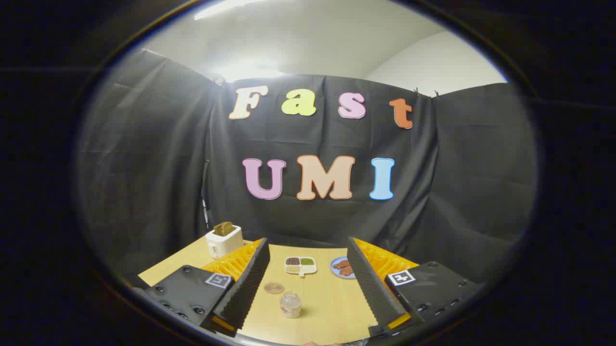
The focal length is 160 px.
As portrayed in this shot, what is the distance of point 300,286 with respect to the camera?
1.708 ft

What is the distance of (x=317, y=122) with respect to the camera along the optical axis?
950mm

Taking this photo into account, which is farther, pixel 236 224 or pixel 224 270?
pixel 236 224

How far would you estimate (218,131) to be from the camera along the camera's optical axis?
3.175 ft

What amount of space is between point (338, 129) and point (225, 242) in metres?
0.970

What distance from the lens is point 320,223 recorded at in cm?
98.2

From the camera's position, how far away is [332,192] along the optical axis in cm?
96.3

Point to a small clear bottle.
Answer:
(290, 304)

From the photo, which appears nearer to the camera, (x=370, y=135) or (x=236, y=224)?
(x=370, y=135)

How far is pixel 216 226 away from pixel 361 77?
3.020 metres

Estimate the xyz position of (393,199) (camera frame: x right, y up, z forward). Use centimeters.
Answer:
(53.0, -15.2, 91.5)

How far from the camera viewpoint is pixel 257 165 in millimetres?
997

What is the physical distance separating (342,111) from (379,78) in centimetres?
153.9

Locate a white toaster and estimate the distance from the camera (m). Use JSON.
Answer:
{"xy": [223, 241], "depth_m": 0.597}

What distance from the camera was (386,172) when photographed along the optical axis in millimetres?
927

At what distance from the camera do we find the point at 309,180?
968 millimetres

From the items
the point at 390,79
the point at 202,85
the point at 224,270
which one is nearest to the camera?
the point at 224,270

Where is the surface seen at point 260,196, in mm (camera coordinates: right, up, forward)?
(-344, -131, 1007)

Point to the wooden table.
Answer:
[332, 307]

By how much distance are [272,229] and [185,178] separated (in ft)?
2.427
